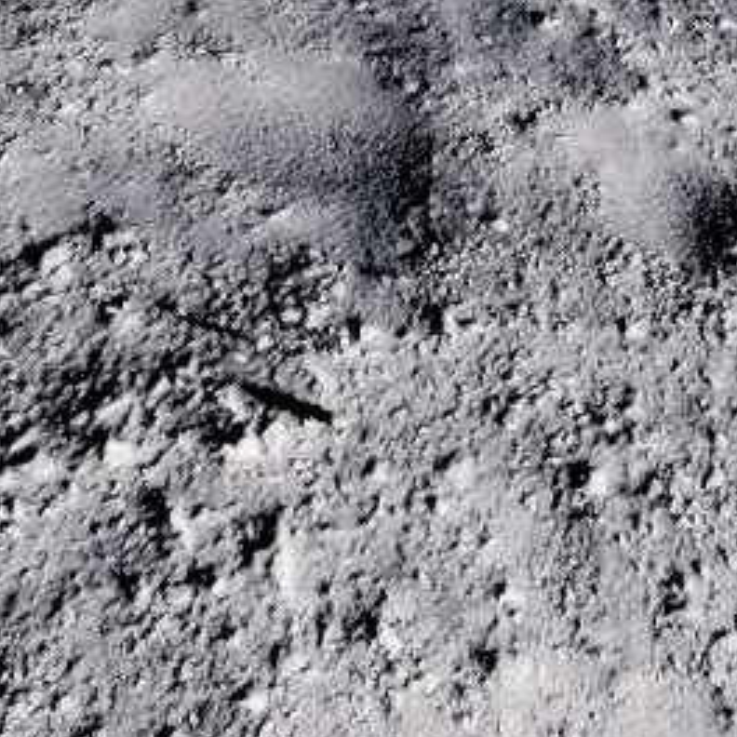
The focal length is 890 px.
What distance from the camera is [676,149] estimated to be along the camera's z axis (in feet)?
11.9

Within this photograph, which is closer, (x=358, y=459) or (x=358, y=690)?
(x=358, y=690)

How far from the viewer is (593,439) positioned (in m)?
2.47

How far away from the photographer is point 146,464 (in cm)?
195

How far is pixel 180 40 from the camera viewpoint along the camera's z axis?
315 cm

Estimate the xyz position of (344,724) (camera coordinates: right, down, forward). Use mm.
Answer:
(-48, 698, 1700)

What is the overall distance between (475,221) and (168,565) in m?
1.60

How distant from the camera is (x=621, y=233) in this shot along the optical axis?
10.4 feet

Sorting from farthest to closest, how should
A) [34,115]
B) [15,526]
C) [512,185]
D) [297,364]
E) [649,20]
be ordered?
[649,20], [512,185], [34,115], [297,364], [15,526]

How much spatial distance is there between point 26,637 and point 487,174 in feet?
7.14

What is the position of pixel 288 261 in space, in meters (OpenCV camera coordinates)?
(-0.24, -0.29, 2.57)

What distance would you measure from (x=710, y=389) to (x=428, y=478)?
0.99m

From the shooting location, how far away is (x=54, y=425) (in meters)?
1.93

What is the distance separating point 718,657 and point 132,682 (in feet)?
4.36

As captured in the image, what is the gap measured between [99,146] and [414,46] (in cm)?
142

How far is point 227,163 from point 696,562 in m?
1.69

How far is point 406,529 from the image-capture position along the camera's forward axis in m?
2.07

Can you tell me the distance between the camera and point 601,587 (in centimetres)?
216

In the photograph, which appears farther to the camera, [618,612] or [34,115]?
[34,115]

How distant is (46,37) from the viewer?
2928 millimetres

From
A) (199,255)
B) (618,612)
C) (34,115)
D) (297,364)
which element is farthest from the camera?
(34,115)

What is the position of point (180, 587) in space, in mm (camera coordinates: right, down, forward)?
(-390, 456, 1772)

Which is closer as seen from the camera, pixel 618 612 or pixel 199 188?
pixel 618 612
